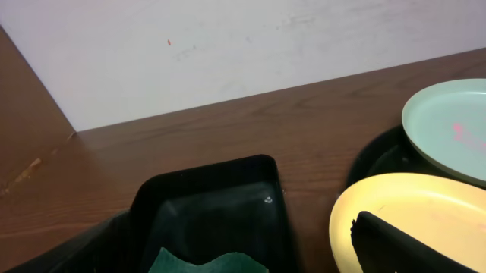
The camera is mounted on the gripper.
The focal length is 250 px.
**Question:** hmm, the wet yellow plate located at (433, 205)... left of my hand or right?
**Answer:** right

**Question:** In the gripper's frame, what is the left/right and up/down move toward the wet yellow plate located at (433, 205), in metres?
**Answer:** right 0.187, then down 0.096

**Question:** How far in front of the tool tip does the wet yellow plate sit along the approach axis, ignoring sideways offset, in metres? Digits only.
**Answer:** 0.117

